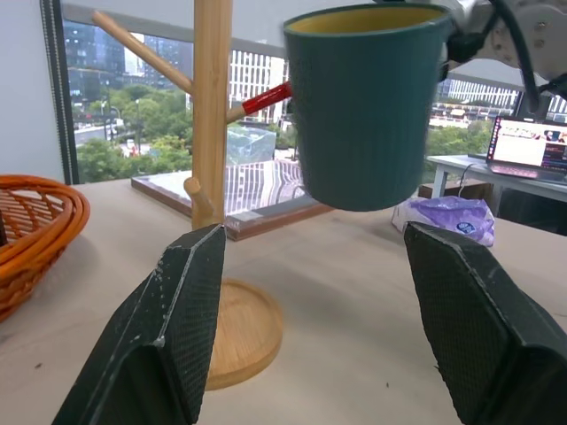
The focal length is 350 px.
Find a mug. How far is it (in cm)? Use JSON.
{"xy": [368, 139], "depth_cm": 21.7}
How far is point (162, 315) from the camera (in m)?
0.061
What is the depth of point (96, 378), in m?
0.055
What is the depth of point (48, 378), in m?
0.213
